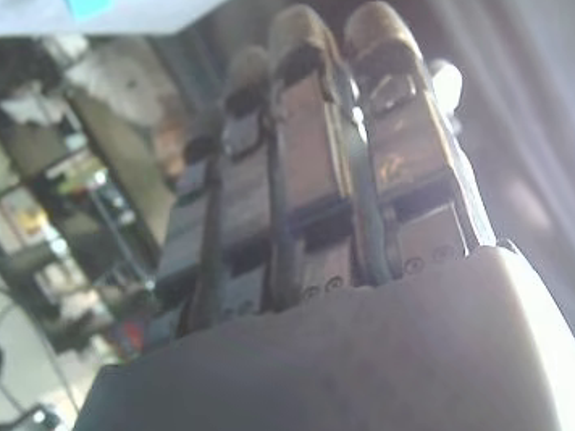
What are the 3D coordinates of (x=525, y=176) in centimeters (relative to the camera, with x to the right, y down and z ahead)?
(34.5, -5.6, 82.1)

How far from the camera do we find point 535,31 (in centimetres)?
77.0

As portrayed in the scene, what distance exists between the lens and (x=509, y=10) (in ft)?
2.52

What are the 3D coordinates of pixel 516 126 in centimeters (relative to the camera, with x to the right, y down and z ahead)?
(32.5, -12.7, 80.6)

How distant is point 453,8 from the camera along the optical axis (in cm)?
78.0

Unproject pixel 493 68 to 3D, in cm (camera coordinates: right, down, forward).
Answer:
(28.7, -20.7, 79.2)

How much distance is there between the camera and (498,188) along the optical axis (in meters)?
0.83

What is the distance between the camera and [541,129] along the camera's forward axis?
2.629 ft

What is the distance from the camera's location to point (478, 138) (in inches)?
32.29

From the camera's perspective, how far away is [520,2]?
2.505ft

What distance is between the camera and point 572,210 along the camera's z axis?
2.691 feet

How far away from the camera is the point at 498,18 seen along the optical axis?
0.78 metres
